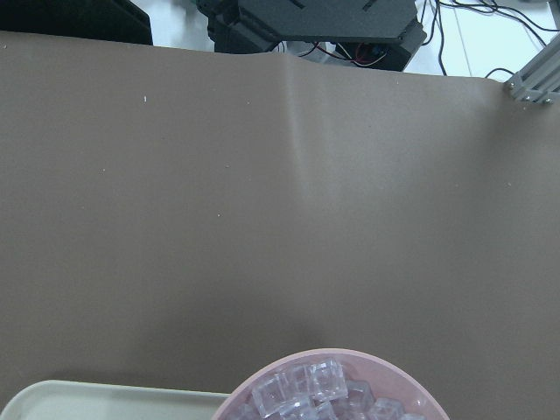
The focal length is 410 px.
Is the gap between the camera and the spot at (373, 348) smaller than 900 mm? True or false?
True.
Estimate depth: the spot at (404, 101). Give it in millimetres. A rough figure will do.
Approx. 515 mm.
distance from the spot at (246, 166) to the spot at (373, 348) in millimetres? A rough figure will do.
Approx. 228 mm.
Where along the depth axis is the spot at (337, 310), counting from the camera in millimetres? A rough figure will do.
Approx. 405 mm.
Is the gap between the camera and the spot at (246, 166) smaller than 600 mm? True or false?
True.
